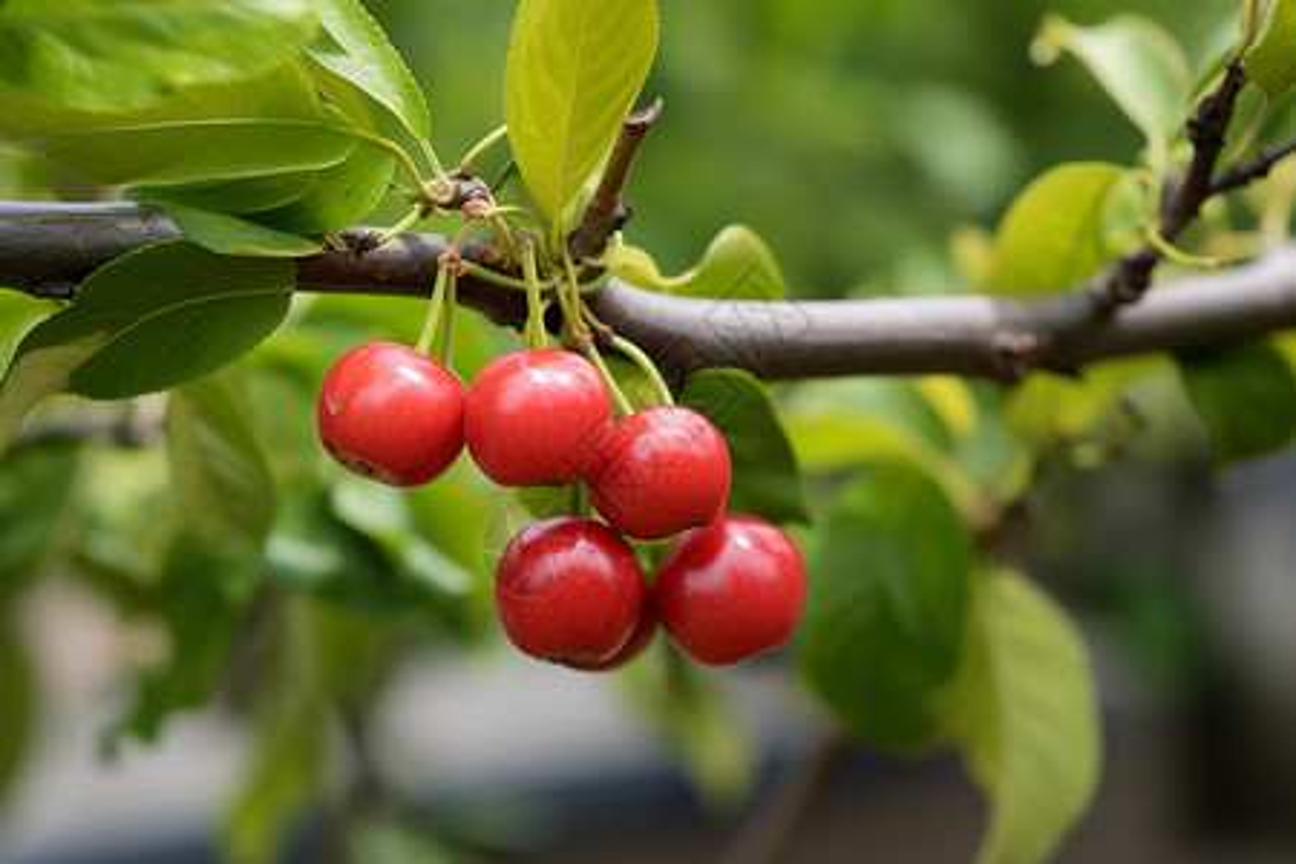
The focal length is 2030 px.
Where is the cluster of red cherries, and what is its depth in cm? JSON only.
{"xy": [623, 482], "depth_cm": 27.0}
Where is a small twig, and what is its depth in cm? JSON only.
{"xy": [1182, 197], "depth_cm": 34.8}
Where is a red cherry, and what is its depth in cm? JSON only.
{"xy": [730, 588], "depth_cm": 27.8}
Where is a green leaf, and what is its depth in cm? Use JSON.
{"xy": [888, 609], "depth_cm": 41.0}
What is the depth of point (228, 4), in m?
0.244
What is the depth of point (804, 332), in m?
0.323
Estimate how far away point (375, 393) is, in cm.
26.7
